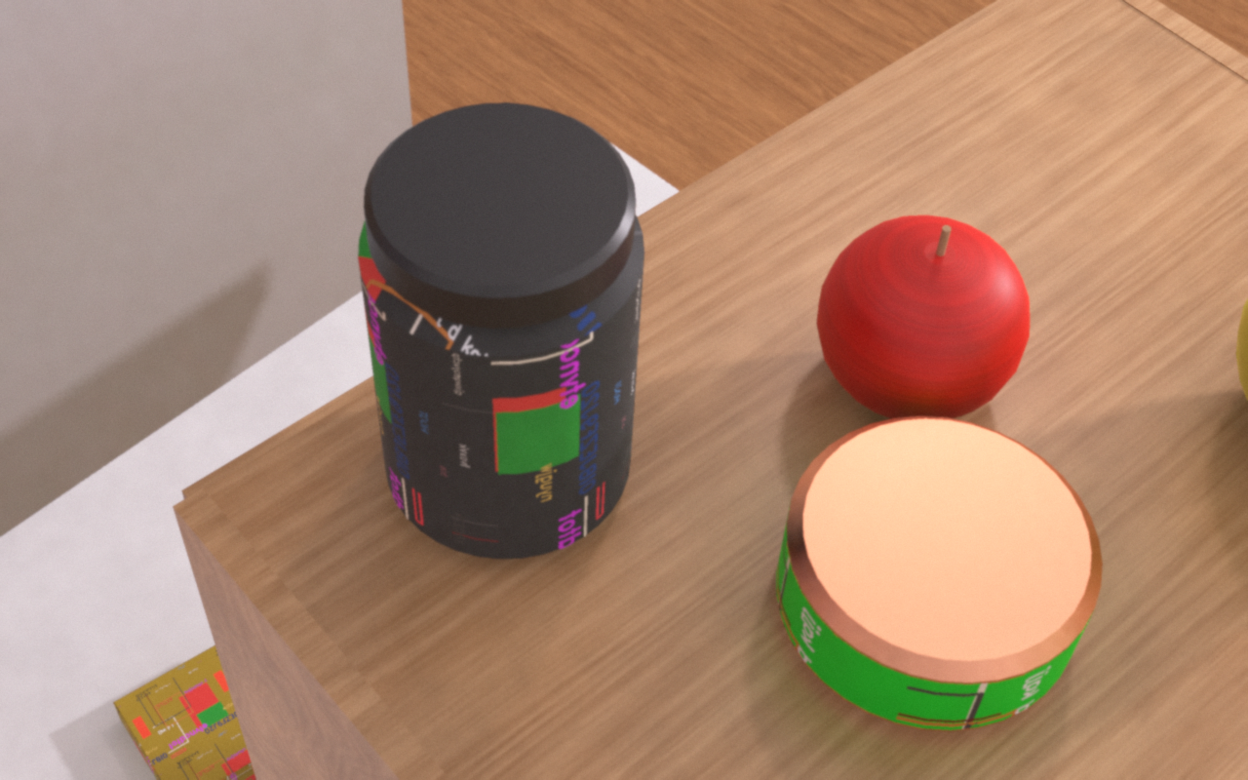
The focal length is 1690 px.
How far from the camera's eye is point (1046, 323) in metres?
0.547

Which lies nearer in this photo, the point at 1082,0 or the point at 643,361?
the point at 643,361

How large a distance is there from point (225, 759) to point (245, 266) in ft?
2.078

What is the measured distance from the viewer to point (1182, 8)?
9.296ft

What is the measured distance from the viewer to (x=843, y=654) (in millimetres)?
441

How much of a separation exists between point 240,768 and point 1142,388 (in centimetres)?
61.2

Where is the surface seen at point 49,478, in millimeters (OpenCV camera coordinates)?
(-498, 77, 1468)

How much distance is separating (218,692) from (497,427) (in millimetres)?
619

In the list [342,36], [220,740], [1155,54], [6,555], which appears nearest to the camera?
[1155,54]

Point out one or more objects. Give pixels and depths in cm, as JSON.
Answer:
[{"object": "can", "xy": [936, 572], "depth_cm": 44.5}]

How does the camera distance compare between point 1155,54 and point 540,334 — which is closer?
point 540,334

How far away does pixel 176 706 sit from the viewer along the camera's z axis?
3.221 ft

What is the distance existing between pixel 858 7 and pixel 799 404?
2393mm

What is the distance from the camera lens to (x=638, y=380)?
526 mm

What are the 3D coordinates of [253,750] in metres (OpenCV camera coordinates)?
(-0.132, 0.129, 0.604)

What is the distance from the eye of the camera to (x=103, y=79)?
1249 millimetres

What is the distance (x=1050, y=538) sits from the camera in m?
0.453

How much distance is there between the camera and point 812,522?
0.454 meters
